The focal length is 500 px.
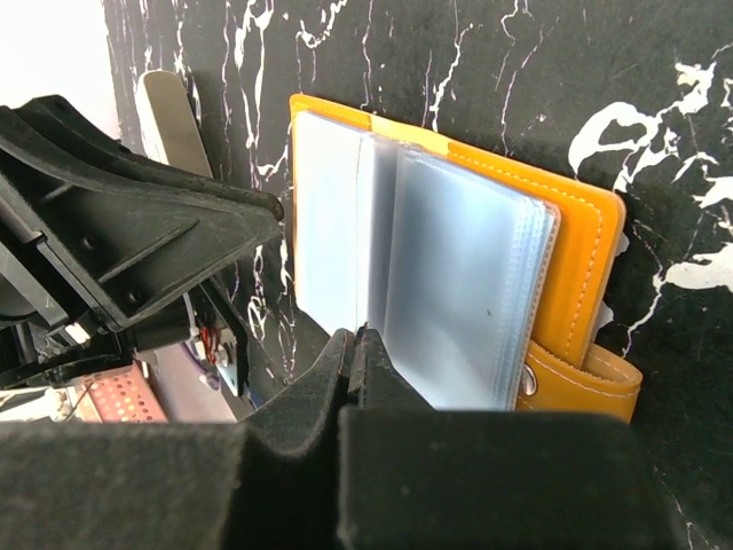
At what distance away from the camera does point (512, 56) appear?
13.0cm

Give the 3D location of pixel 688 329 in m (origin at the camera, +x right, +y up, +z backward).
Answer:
(0.072, -0.012, -0.108)

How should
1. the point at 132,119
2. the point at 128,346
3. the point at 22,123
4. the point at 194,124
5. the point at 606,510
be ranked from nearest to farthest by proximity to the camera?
the point at 606,510 → the point at 22,123 → the point at 194,124 → the point at 128,346 → the point at 132,119

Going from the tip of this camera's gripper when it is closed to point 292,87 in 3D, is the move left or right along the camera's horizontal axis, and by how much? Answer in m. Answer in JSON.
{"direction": "left", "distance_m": 0.030}

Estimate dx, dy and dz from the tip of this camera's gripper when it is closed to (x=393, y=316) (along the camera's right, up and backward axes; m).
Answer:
(0.013, 0.004, -0.034)

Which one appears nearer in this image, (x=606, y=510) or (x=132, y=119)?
(x=606, y=510)

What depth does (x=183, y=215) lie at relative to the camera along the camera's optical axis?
22.0cm

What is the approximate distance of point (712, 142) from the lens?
0.096 metres

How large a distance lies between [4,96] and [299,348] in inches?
19.62

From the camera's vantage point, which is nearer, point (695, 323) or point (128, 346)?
point (695, 323)

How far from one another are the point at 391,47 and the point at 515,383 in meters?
0.117

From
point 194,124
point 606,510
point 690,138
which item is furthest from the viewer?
point 194,124

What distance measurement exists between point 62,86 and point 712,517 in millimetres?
687

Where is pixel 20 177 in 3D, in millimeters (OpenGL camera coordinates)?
(-137, 39, -199)

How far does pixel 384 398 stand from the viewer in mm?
88

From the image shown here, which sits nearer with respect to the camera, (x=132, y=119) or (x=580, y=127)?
(x=580, y=127)

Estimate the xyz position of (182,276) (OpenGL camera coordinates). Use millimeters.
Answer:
(-85, -1, -232)

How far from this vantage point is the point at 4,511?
0.098 ft

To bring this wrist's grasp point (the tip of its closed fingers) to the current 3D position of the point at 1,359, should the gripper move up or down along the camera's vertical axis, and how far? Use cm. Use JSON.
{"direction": "down", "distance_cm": 4.0}

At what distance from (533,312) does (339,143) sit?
0.329 feet

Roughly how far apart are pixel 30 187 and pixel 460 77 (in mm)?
173

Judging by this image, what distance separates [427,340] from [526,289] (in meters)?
0.050

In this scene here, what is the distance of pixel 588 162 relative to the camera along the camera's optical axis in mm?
119

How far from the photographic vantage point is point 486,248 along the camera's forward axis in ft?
0.435

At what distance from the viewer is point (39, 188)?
204 millimetres

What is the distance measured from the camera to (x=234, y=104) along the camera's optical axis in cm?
29.1

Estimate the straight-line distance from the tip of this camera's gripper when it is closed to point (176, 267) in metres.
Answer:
0.118
